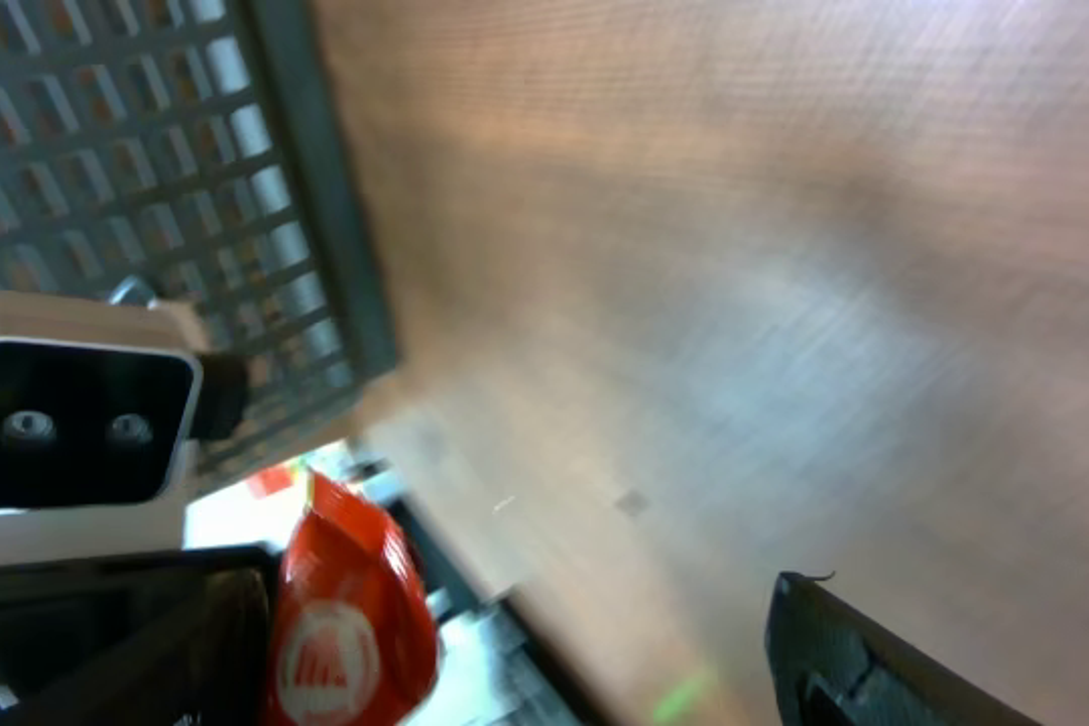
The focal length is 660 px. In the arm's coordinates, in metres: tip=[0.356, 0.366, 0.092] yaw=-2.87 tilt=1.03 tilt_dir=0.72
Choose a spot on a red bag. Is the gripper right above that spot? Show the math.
Red bag: at (355, 642)
Going straight down, the gripper lands at: (516, 601)
Error right in the picture: about -0.004 m
Error up in the picture: about 0.007 m (measured in the arm's xy plane; from this camera angle, the point appears below the landing spot)
Picture right, in the arm's axes = (cos(yaw), sin(yaw)) = (cos(-2.87), sin(-2.87)) = (-0.963, -0.268)
Picture up, in the arm's axes = (-sin(yaw), cos(yaw)) = (0.268, -0.963)
Move = error right * picture right + error up * picture up = -0.004 * (-0.963, -0.268) + 0.007 * (0.268, -0.963) = (0.006, -0.006) m
Goal = tip + move = (0.356, 0.366) + (0.006, -0.006) = (0.362, 0.360) m
Distance to move = sqrt(0.006^2 + (-0.006)^2) = 0.008 m
Lined up (within 0.02 m)? 0.008 < 0.02, so yes
